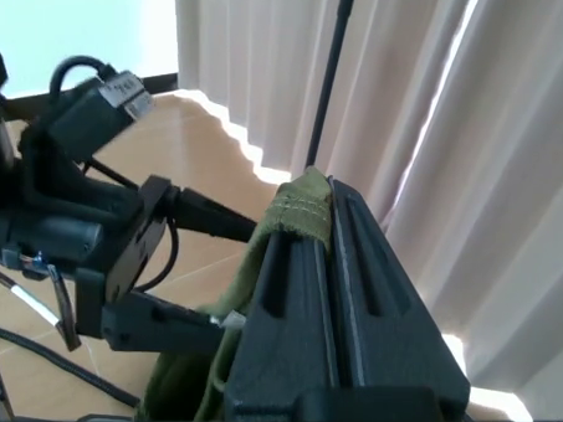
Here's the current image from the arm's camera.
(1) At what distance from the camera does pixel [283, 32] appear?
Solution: 1.07 m
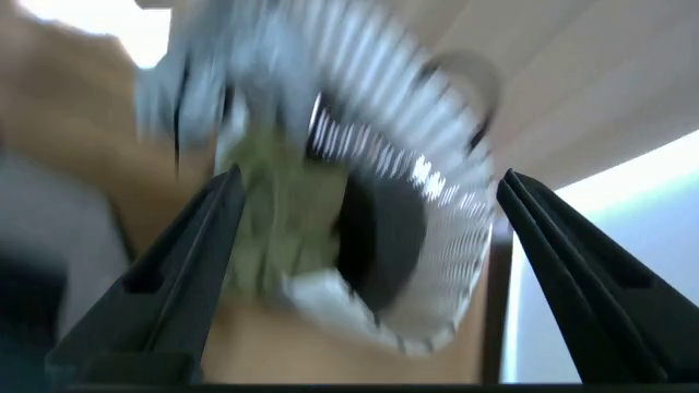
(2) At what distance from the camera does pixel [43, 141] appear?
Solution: 0.69 m
